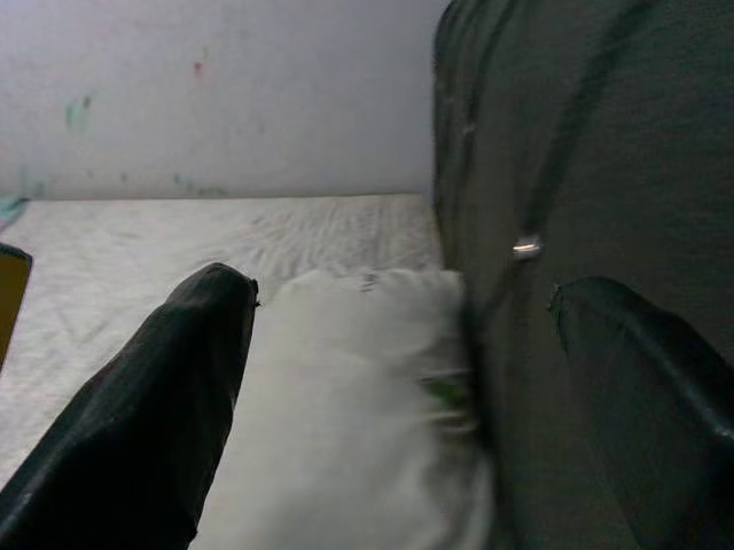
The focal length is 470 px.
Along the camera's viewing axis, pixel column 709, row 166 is 0.14 metres out.
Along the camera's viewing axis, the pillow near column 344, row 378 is 0.46 metres out.
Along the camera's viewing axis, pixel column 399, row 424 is 0.41 metres out.
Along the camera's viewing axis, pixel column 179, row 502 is 0.07 metres out.
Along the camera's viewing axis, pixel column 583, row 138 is 0.23 metres out.
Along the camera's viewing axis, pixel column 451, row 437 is 0.42 metres out.
